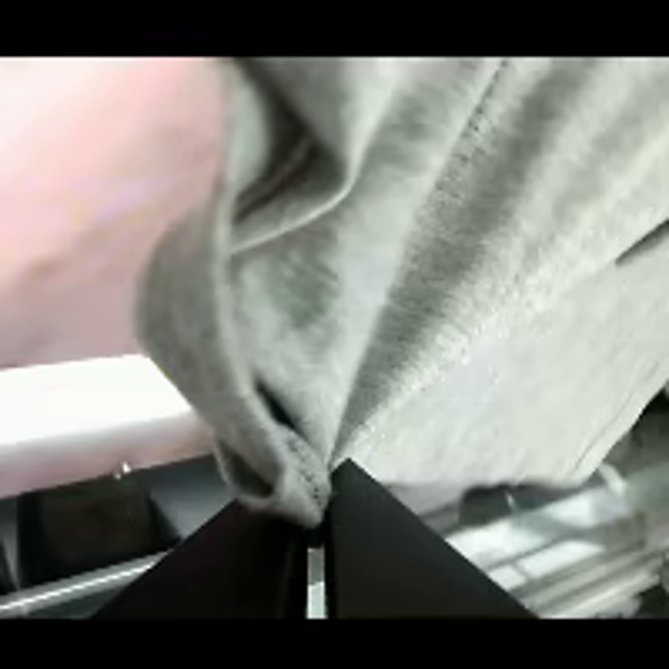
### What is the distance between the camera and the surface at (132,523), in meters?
0.272

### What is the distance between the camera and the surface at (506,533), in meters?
0.411

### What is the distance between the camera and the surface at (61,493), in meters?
0.247

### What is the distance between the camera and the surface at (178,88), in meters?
0.179

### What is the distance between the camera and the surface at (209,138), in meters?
0.192

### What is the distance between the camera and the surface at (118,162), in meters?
0.183

